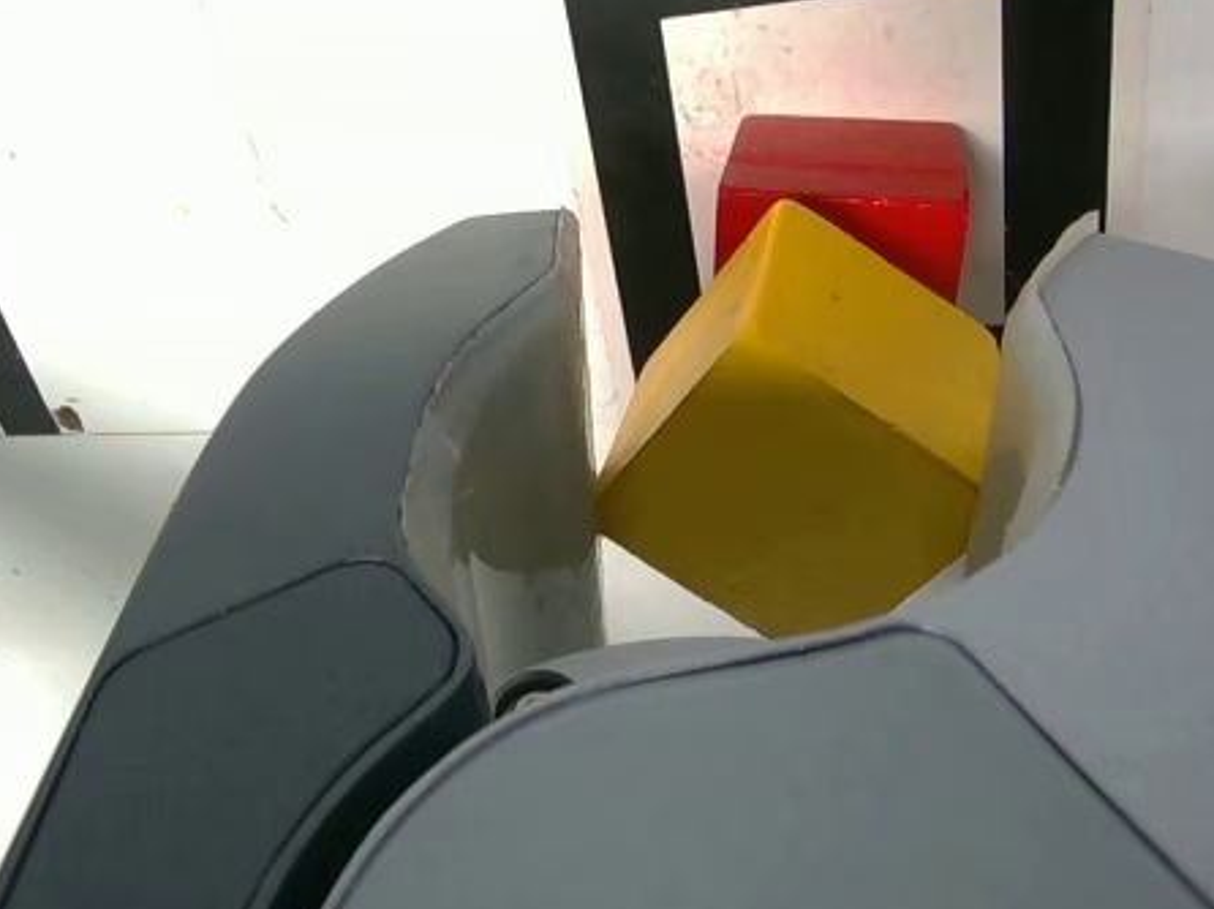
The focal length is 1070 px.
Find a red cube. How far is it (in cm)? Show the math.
Location: (888, 180)
Edges: (723, 180), (968, 214)
Span in the image = √((968 − 723)² + (214 − 180)²) = 247 px
Real span ≈ 3.9 cm
Distance from the camera = focal length × real span / span in the image = 1070 × 3.9 / 247 = 16.9 cm
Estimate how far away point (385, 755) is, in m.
0.06
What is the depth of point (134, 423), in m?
0.29
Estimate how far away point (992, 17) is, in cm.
19.0
